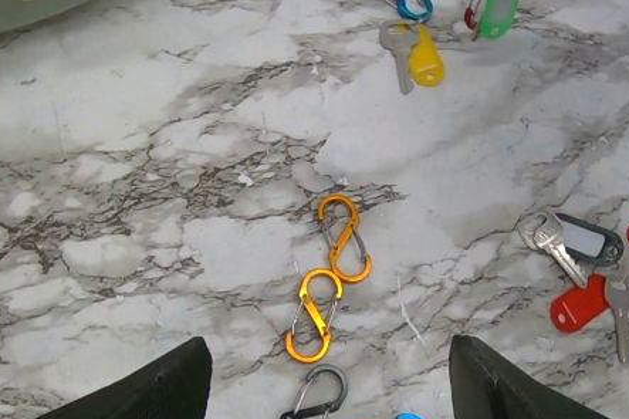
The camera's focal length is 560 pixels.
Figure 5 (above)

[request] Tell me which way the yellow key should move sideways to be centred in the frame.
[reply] Left.
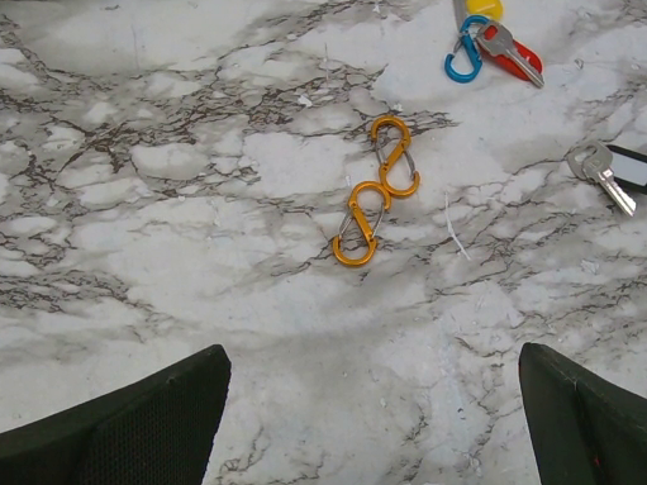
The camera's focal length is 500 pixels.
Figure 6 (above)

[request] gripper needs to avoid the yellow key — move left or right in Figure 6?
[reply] Left.
